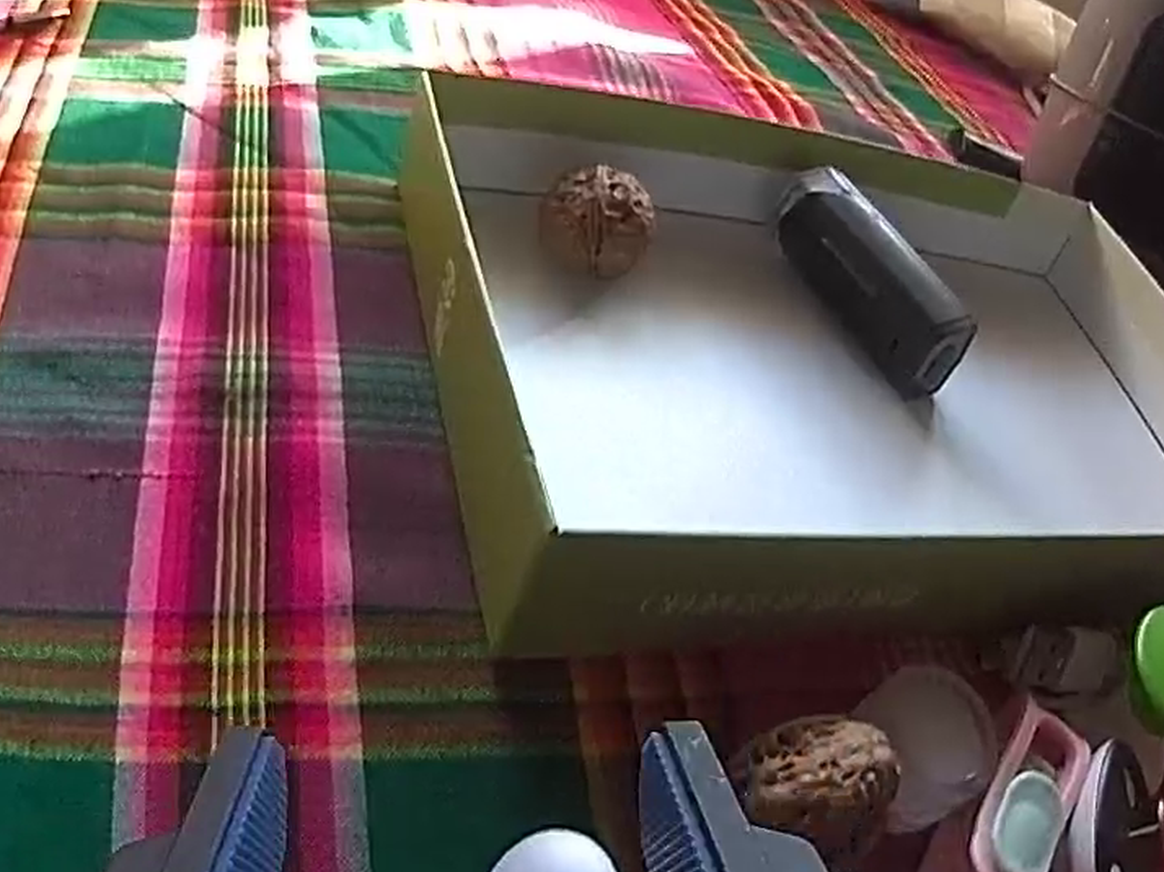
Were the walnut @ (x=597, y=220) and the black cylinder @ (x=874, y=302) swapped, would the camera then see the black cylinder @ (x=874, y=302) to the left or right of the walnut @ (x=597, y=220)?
left
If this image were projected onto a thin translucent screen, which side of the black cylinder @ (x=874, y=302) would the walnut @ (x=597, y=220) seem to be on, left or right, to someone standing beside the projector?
left
